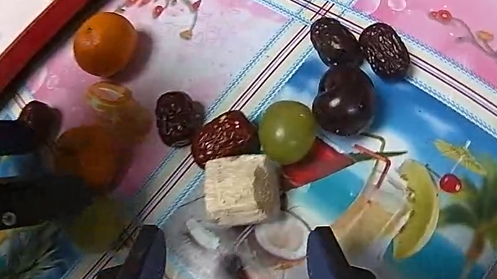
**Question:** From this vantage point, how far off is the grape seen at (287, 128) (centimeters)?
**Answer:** About 14.9 cm

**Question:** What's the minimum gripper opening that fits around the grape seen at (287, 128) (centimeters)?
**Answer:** About 2.3 cm

